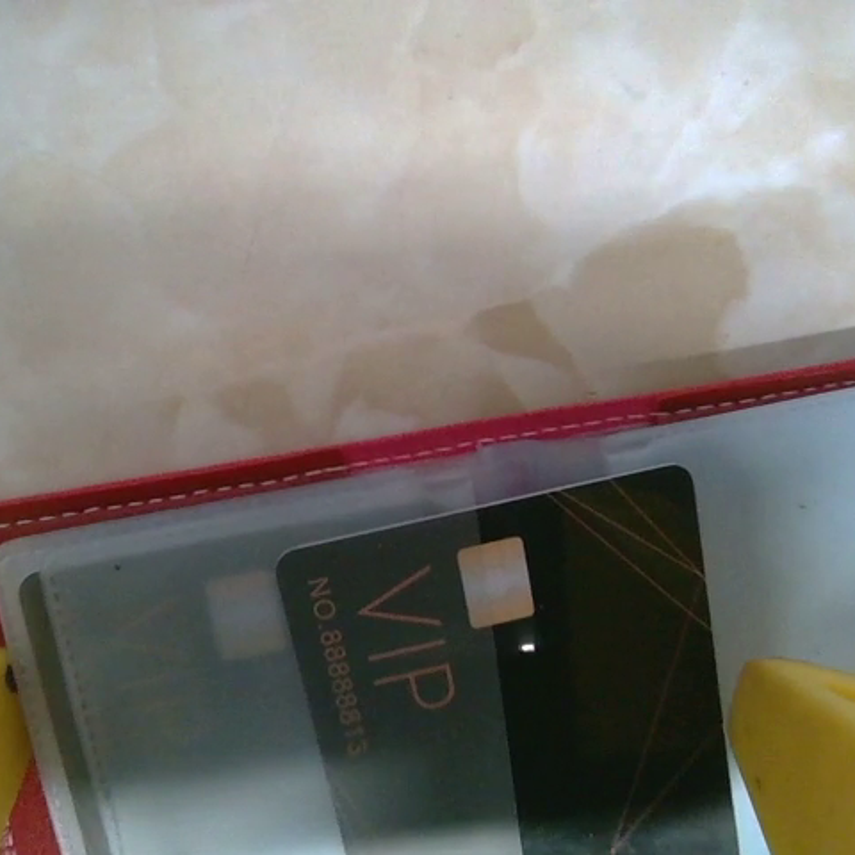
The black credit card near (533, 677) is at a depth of four inches.
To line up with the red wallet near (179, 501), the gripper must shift left.
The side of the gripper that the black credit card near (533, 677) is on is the right.
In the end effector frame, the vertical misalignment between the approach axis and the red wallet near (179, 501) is one inch up.
